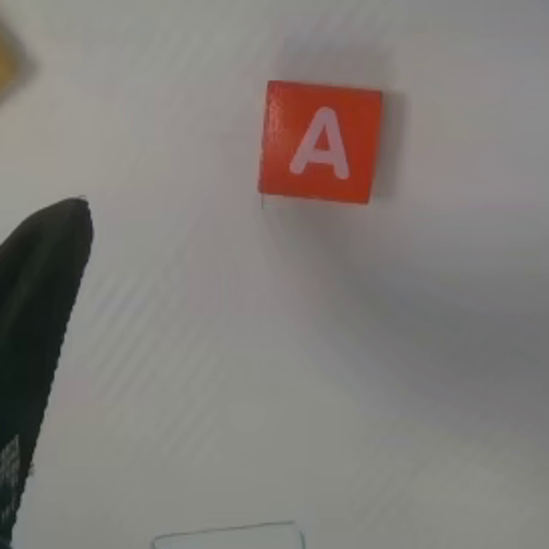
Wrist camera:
Give your best guess for how wide the block is. In cm, please.

About 2.9 centimetres.

